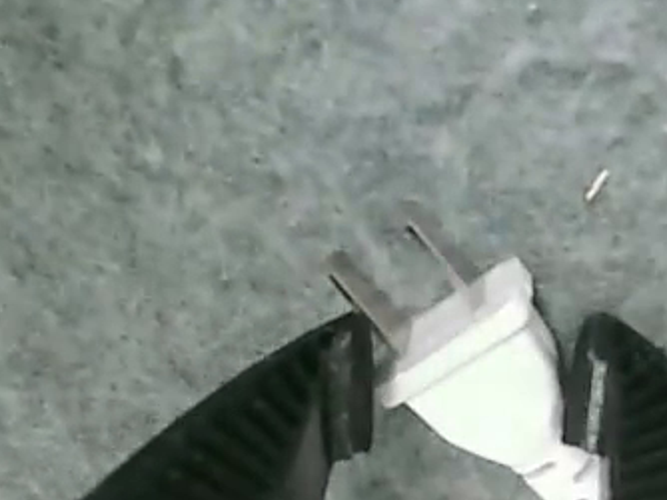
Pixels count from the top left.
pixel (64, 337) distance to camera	14.8 cm
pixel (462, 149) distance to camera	11.6 cm
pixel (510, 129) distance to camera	11.3 cm
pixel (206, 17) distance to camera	11.8 cm
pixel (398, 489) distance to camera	14.2 cm
